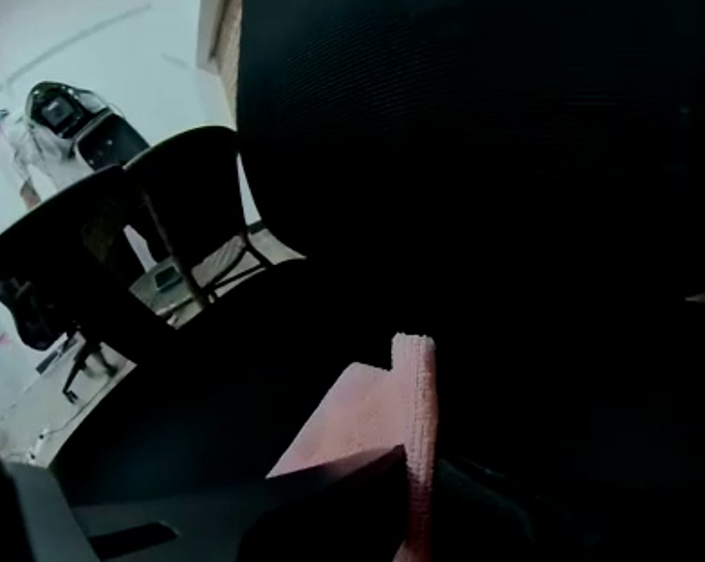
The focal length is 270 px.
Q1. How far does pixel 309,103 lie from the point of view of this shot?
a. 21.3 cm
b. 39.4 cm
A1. a. 21.3 cm

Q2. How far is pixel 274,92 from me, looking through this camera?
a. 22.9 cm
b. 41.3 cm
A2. a. 22.9 cm

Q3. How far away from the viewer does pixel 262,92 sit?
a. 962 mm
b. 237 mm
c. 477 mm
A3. b. 237 mm

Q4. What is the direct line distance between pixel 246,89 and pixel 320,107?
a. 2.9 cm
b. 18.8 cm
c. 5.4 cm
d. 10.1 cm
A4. d. 10.1 cm

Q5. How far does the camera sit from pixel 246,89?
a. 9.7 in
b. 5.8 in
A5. a. 9.7 in

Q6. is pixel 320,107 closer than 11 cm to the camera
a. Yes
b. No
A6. b. No

